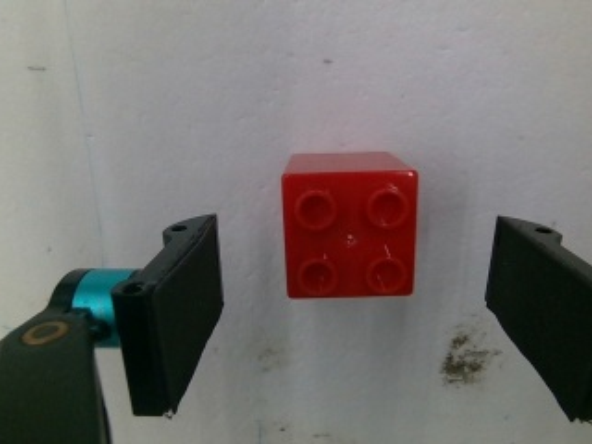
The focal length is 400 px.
* **the surface at (382, 137) depth from viewpoint:** 12.4 cm
* **depth to the red block:** 9.0 cm
* **the surface at (65, 123) distance from viewpoint:** 12.7 cm
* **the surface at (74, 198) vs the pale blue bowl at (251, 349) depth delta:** No pale blue bowl visible
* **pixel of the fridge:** No fridge in this image
